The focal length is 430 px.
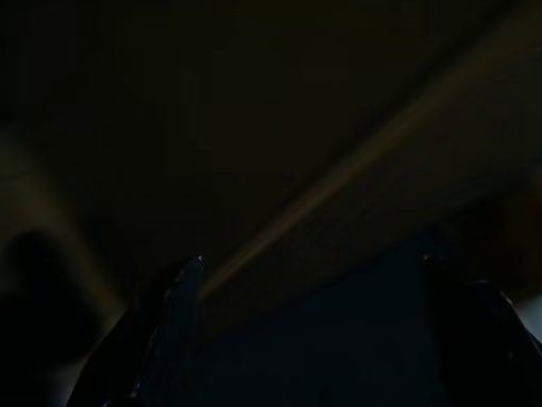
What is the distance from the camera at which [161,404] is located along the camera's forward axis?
7.3 cm

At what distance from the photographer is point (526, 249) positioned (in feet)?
2.798

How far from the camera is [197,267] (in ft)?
0.351

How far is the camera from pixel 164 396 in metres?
0.075
